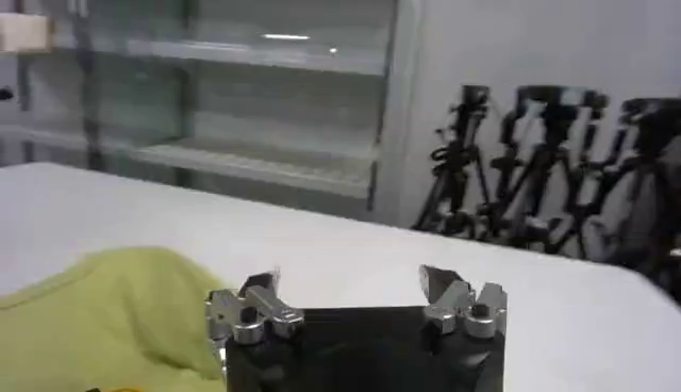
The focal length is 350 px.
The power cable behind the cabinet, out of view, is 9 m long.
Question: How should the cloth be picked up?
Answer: Pinch a raised fold gently between the fingers and lift slowly so it doesn't snag.

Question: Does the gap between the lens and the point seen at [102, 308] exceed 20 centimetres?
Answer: Yep.

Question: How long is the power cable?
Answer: The power cable is 9 m long.

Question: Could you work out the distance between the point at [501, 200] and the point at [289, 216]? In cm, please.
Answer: 80.3 centimetres.

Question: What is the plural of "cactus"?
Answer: Cacti or cactuses

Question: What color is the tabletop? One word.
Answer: White

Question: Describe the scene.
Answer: A gripper with two metal-jointed fingers is held over a white table, with a yellow-green cloth on the left. Behind the table are a mostly empty cabinet with shelves and several black tripods standing against a pale wall.

